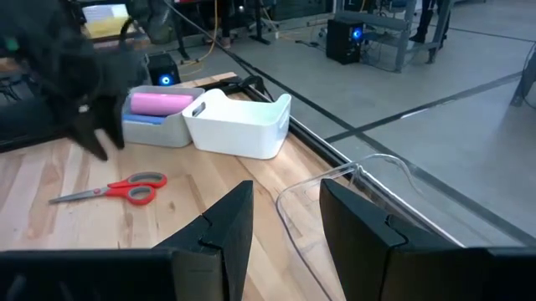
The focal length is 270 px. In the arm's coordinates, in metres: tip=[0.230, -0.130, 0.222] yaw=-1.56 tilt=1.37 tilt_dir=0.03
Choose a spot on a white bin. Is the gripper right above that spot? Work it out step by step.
White bin: at (239, 126)
Where the gripper would land: below the picture
Error right in the picture ≈ -0.076 m
Error up in the picture ≈ 0.356 m
Picture right, in the arm's axes = (cos(yaw), sin(yaw)) = (cos(-1.56), sin(-1.56)) = (0.011, -1.000)
Picture up, in the arm's axes = (-sin(yaw), cos(yaw)) = (1.000, 0.011)
Move = error right * picture right + error up * picture up = -0.076 * (0.011, -1.000) + 0.356 * (1.000, 0.011) = (0.355, 0.080) m
Goal = tip + move = (0.230, -0.130) + (0.355, 0.080) = (0.585, -0.050) m
Distance to move = sqrt(0.355^2 + 0.080^2) = 0.364 m
Lined up (within 0.02 m)? 0.364 >= 0.02, so no
